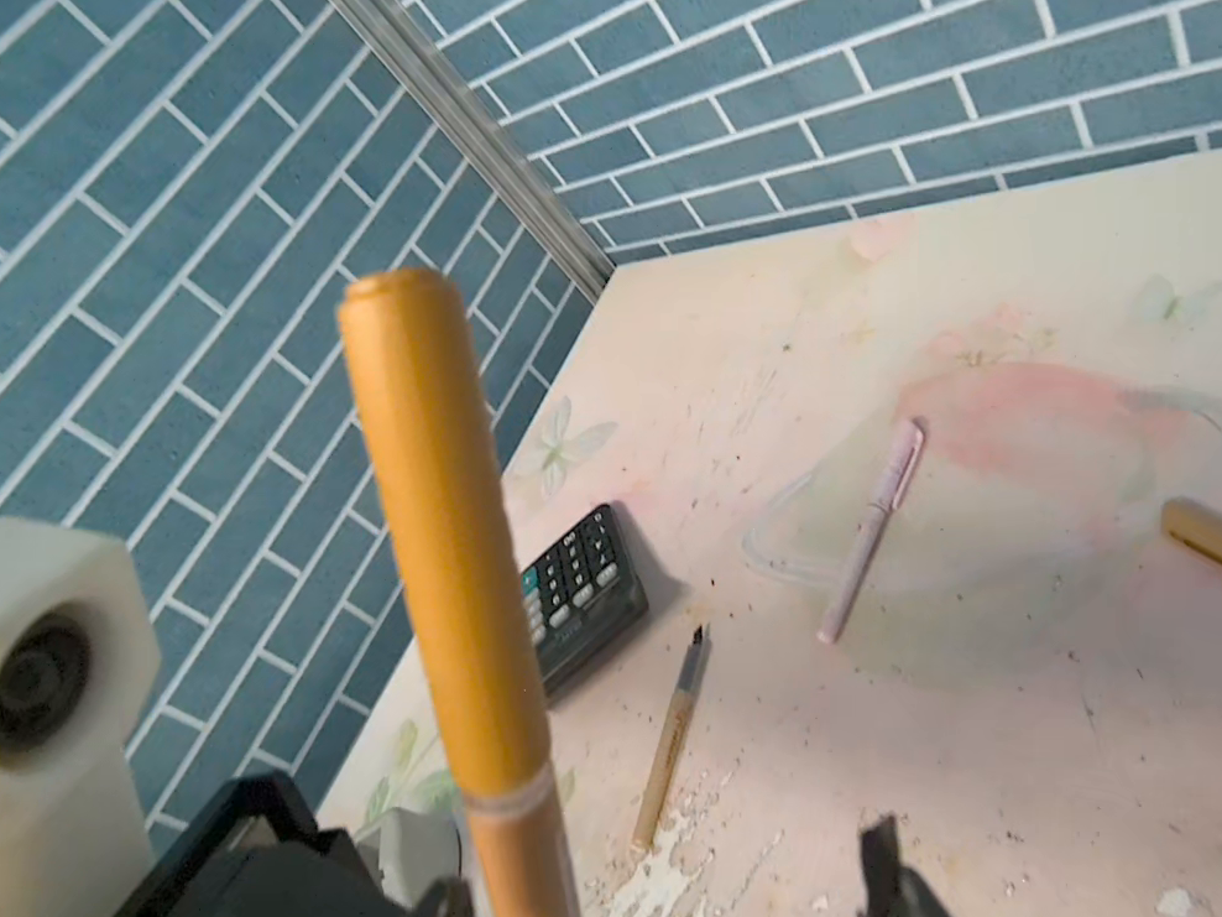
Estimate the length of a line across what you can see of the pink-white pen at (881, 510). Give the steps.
True size ~ 13.8 cm
Endpoints: (831, 642), (917, 418)
Apparent size = sqrt((917 - 831)**2 + (642 - 418)**2) = 240 px
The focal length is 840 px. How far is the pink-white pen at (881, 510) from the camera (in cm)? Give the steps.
Distance = focal length * true size / apparent size = 840 * 13.8 / 240 = 48.3 cm
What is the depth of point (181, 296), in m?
0.634
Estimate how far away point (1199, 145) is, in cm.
51.6
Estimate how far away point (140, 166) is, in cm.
61.4
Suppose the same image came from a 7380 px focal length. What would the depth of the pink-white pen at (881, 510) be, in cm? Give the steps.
Distance = focal length * true size / apparent size = 7380 * 13.8 / 240 = 424.4 cm
